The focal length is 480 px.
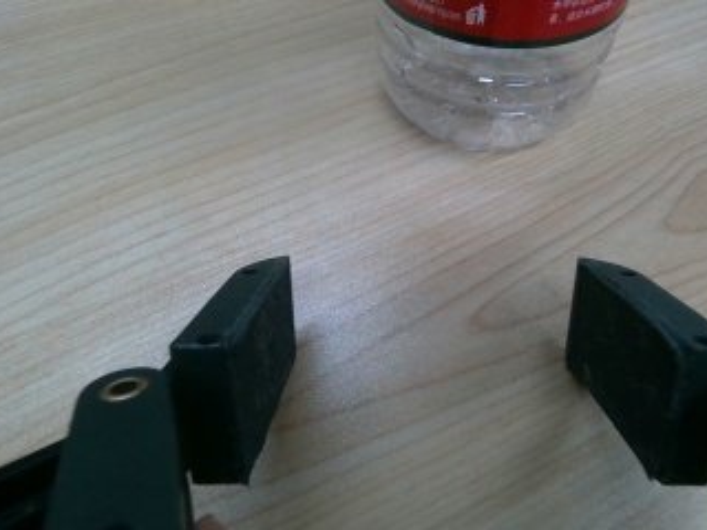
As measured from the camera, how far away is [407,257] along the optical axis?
12.0cm

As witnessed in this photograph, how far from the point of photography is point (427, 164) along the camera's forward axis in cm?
13.5

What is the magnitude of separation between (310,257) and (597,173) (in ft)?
0.273

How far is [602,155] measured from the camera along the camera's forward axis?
133mm

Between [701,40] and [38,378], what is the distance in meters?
0.220

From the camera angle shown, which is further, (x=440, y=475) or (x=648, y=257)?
(x=648, y=257)

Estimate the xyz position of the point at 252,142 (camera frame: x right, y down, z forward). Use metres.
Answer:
(-0.029, -0.036, 0.142)

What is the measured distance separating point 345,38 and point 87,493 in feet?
0.507

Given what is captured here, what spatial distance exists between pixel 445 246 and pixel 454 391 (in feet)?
0.122

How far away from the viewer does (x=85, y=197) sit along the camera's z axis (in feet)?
0.444

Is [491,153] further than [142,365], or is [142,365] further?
[491,153]

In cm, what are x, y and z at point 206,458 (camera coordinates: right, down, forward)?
(-2.1, 2.8, 7.0)

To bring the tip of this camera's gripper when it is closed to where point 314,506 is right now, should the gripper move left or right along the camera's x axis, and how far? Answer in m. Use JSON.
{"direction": "left", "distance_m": 0.025}

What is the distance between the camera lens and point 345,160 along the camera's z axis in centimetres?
13.7

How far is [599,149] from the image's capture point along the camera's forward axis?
0.134 meters

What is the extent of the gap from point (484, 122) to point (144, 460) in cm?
10.8

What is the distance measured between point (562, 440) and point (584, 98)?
0.090m

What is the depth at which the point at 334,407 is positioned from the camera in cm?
10.3

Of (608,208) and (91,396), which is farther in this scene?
(608,208)

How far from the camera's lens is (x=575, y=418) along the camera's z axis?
98mm

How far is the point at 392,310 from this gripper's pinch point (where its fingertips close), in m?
0.009

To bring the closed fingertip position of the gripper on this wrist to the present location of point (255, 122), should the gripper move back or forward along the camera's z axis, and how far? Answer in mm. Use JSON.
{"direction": "forward", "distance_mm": 34}

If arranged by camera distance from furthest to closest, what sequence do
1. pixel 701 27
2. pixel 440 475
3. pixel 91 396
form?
pixel 701 27, pixel 440 475, pixel 91 396

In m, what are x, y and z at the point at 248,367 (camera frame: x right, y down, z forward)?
(-0.015, 0.015, 0.071)

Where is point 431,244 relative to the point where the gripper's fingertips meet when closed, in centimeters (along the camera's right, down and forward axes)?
(0.3, -1.3, 0.9)

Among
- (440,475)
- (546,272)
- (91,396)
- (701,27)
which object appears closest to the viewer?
(91,396)

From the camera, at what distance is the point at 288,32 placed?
0.551 ft
